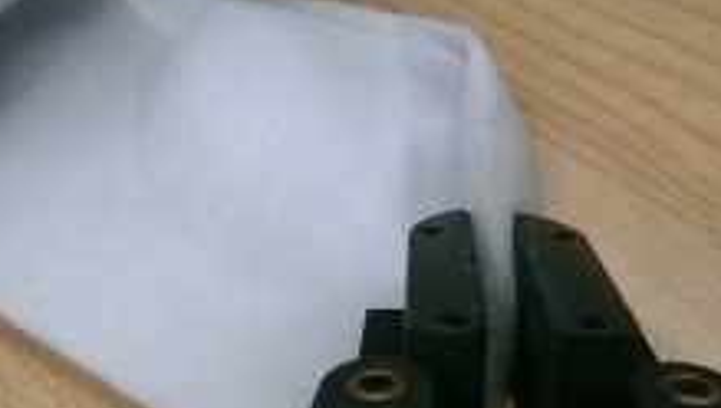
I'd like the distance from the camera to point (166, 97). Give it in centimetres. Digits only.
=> 15
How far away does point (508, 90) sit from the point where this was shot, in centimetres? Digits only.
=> 14
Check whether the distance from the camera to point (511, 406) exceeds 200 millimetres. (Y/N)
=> N
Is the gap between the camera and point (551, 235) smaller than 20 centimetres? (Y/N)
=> Y
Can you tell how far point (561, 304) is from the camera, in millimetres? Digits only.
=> 76
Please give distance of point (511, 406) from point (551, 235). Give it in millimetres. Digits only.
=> 24
